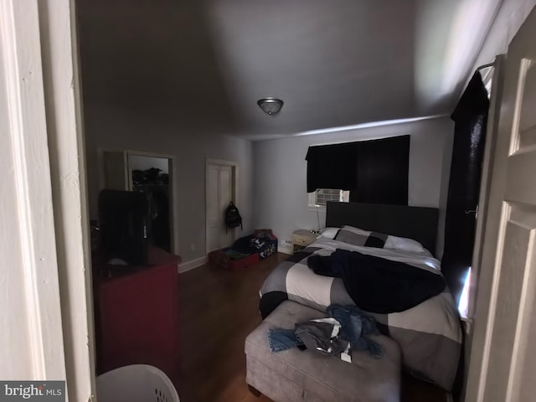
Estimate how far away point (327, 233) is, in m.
3.520
